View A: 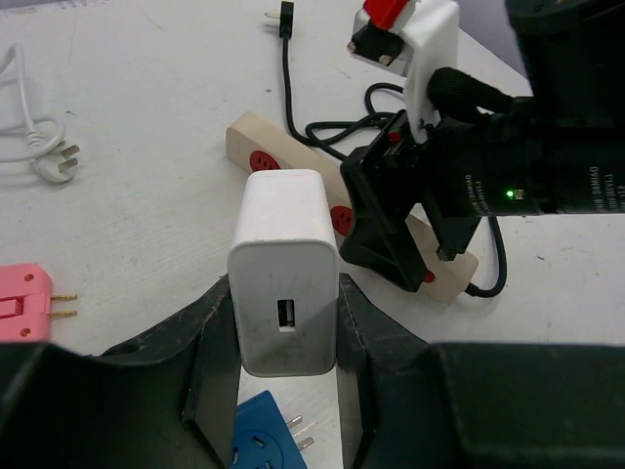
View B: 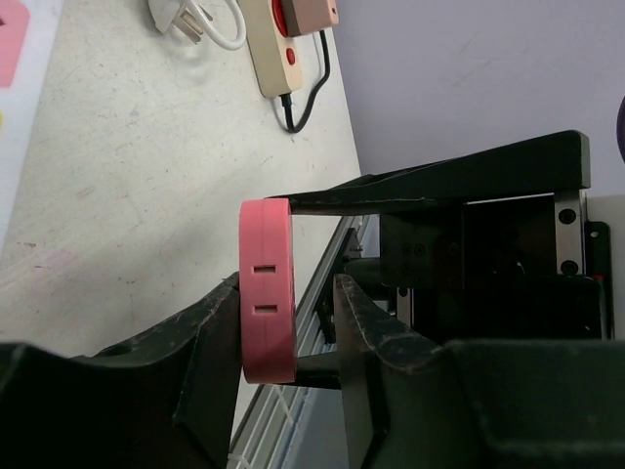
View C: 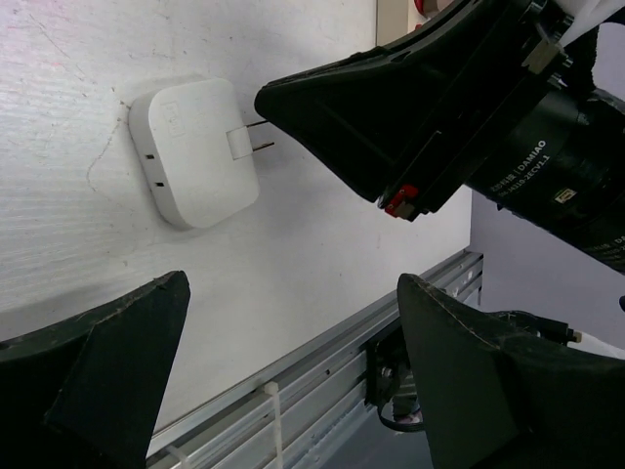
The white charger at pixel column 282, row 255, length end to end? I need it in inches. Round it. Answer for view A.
~3 in

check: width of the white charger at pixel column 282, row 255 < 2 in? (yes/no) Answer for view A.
Yes

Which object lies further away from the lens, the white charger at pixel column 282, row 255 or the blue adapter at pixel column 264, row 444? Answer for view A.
The blue adapter

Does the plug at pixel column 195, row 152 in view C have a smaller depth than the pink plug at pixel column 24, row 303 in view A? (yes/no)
Yes

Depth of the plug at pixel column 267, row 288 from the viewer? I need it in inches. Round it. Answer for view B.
~5 in

